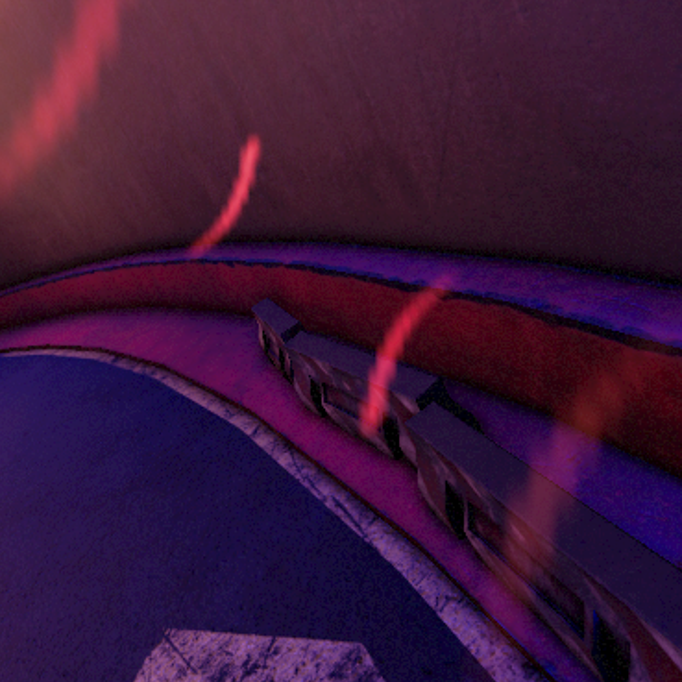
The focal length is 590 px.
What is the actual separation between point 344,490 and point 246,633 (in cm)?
155

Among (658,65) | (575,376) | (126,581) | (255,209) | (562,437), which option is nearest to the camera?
(658,65)

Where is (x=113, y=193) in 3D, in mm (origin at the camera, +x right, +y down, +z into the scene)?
(-5387, -3517, 13307)

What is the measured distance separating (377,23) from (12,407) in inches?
490

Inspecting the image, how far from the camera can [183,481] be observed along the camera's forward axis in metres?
7.66

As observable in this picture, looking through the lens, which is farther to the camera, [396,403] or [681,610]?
[396,403]

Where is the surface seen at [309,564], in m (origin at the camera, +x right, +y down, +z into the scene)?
(-0.31, 1.96, 5.61)

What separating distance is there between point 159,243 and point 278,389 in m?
6.78

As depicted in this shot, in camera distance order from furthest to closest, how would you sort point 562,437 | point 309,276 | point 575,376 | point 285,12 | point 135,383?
point 135,383 > point 309,276 > point 285,12 > point 562,437 > point 575,376

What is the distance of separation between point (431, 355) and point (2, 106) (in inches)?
532

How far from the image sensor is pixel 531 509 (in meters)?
3.74

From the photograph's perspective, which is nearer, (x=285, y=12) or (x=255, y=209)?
(x=285, y=12)

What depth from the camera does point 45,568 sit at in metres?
7.45

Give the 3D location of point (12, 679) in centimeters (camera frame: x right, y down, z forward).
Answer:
(-327, 329, 612)

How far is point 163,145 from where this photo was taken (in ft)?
34.0

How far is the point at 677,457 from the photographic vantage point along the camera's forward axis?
440 cm

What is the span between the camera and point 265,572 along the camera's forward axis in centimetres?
578

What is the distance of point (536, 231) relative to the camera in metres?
5.01

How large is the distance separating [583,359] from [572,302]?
1.41 ft

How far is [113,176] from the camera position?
12.7 metres

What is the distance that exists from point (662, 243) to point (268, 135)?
5241 millimetres

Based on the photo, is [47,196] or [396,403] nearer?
[396,403]

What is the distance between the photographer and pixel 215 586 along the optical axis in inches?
233
